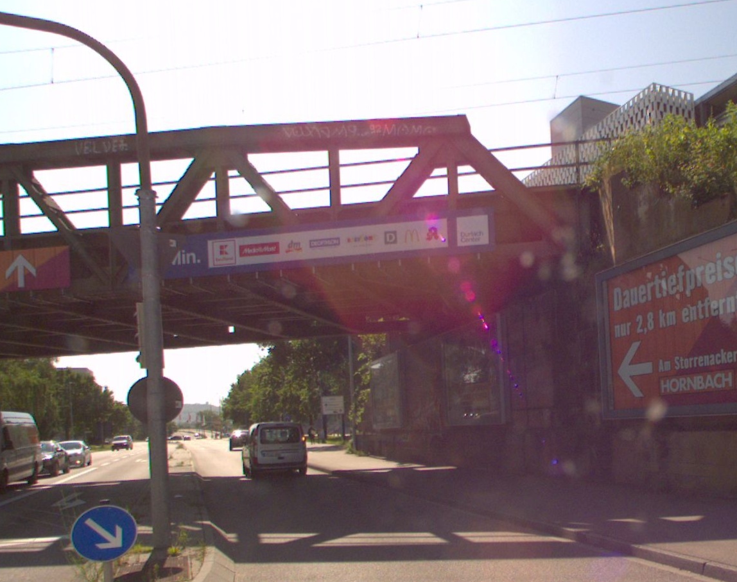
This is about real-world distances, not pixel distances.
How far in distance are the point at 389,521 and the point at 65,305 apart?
1143 cm

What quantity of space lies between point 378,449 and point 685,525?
815 inches

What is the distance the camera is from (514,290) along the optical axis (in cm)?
1798

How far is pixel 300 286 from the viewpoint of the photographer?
16177mm

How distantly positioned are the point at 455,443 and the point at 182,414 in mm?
11904

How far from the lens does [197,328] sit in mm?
24368

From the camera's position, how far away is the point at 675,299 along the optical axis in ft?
31.3

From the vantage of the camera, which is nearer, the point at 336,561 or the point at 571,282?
the point at 336,561

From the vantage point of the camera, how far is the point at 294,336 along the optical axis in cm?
2626

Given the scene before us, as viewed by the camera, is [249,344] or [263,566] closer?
[263,566]

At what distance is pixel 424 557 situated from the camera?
7216 millimetres

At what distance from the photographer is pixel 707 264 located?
8958 millimetres

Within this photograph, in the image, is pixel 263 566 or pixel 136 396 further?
pixel 136 396

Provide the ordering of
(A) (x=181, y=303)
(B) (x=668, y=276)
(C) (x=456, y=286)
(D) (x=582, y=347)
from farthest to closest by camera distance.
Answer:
1. (A) (x=181, y=303)
2. (C) (x=456, y=286)
3. (D) (x=582, y=347)
4. (B) (x=668, y=276)

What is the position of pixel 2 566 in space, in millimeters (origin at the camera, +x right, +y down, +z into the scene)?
(-4737, 3673, 9232)

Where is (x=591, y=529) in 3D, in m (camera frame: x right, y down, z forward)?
(2.92, 3.06, 7.50)

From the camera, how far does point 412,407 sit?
2309 cm

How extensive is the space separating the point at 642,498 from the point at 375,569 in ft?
17.5

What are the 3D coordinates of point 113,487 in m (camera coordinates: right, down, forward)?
(-8.38, 6.74, 23.17)

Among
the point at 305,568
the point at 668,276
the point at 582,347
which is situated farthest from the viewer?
the point at 582,347

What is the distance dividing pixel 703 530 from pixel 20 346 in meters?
25.4

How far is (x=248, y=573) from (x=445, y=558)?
222 centimetres

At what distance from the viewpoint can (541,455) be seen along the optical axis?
1377 centimetres
